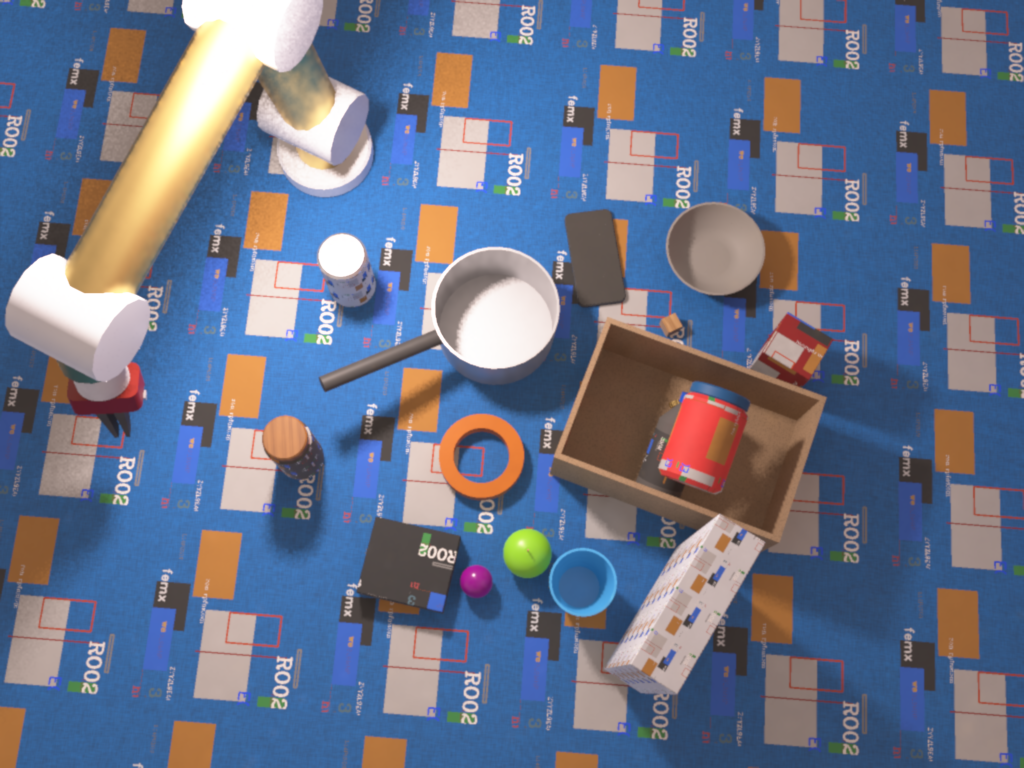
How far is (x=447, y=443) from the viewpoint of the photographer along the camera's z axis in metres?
1.564

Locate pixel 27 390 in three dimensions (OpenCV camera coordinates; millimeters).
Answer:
(-671, 9, 1601)

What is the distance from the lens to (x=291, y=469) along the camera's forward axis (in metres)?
1.494

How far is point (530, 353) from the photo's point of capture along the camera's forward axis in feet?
5.310

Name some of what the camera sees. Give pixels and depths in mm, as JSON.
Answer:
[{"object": "box", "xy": [409, 564], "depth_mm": 1512}, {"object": "cup", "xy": [583, 582], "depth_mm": 1539}]

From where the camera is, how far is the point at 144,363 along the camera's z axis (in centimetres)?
161.2

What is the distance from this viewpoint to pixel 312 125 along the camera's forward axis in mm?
1515

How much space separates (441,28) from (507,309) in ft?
1.508

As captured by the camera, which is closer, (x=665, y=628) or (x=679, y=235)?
(x=665, y=628)

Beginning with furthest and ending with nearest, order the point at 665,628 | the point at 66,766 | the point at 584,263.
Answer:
the point at 584,263
the point at 66,766
the point at 665,628

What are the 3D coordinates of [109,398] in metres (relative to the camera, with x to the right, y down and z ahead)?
(-0.476, 0.017, 1.369)

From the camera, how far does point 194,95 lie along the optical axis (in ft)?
4.054

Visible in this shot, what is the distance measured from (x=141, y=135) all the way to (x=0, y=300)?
52.2 centimetres

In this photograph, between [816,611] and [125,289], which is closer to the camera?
[125,289]

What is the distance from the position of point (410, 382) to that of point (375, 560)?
0.837ft

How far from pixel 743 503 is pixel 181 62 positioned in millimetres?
901

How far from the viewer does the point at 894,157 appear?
170.6cm

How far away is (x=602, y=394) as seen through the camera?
160.6 centimetres
